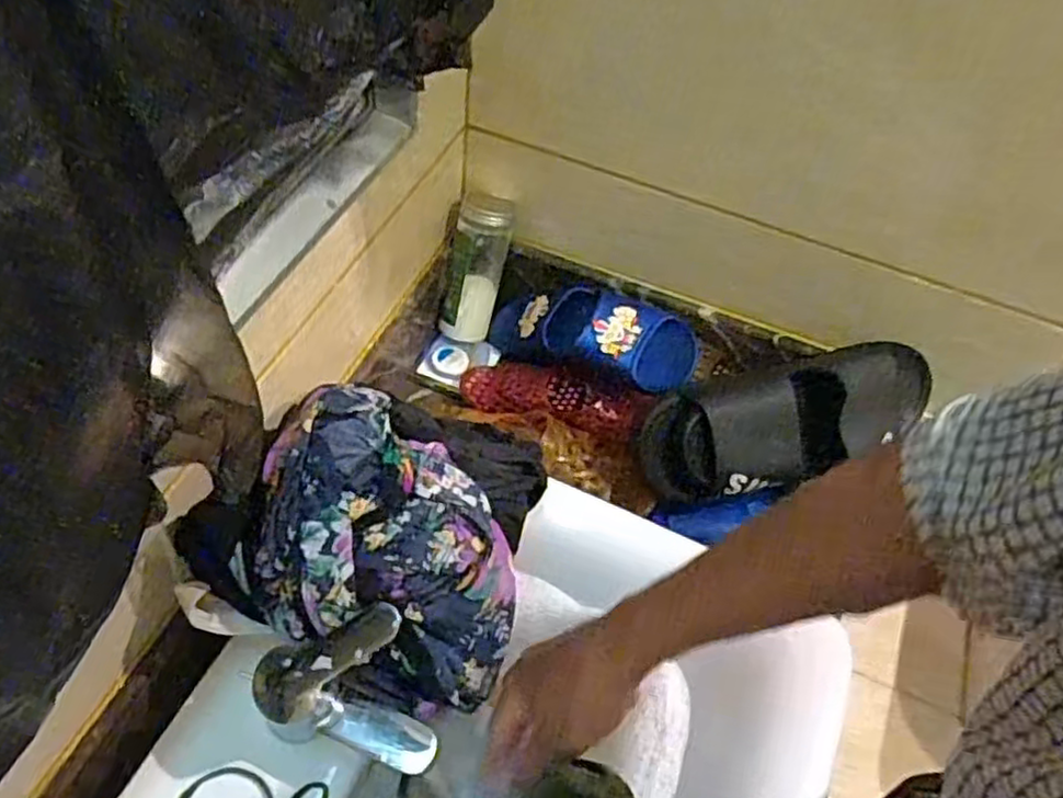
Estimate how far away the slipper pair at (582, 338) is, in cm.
77.5
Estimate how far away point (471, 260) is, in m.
0.796
